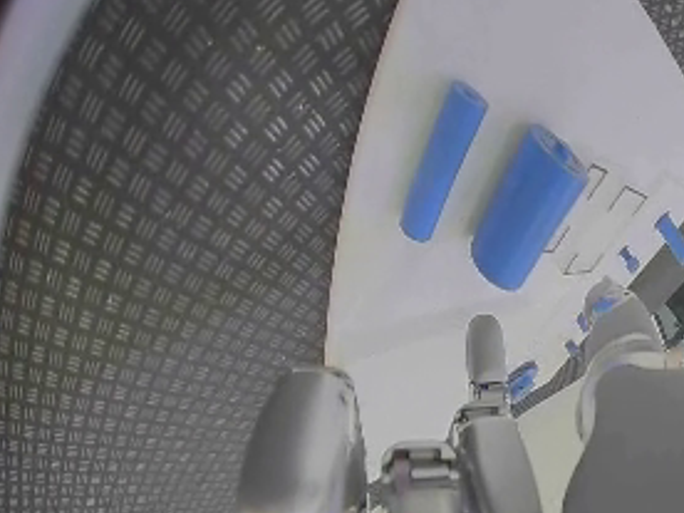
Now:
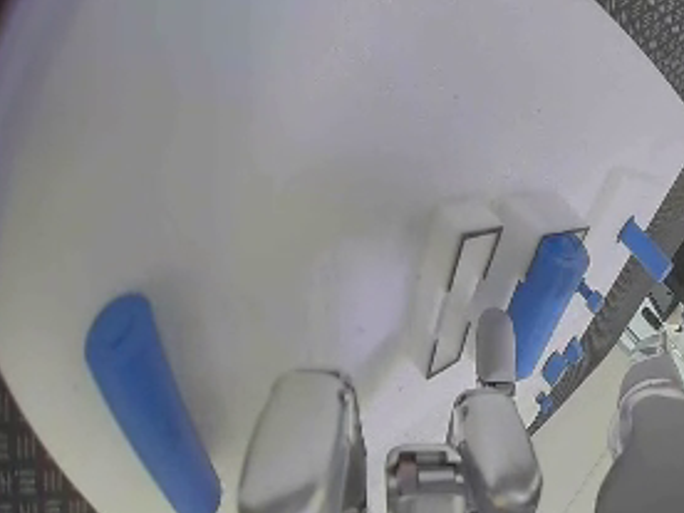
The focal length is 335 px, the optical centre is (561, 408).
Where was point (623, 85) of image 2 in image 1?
[676, 110]
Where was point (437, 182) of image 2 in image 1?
[569, 125]
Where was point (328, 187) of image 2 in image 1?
[525, 96]
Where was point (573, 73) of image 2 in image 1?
[650, 92]
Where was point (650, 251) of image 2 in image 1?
[675, 236]
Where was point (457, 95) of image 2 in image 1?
[593, 82]
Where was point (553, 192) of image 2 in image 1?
[621, 164]
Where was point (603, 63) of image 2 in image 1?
[667, 92]
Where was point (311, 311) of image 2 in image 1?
[484, 161]
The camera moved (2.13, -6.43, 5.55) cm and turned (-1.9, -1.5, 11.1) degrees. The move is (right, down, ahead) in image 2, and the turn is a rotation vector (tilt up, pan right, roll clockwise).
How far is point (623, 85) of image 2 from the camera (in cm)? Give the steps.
Same point in image 1: (676, 110)
Lens distortion: too large to triangulate
Estimated depth: about 12.2 cm
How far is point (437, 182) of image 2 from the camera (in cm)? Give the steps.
Same point in image 1: (569, 125)
Lens distortion: too large to triangulate
Estimated depth: about 8.6 cm
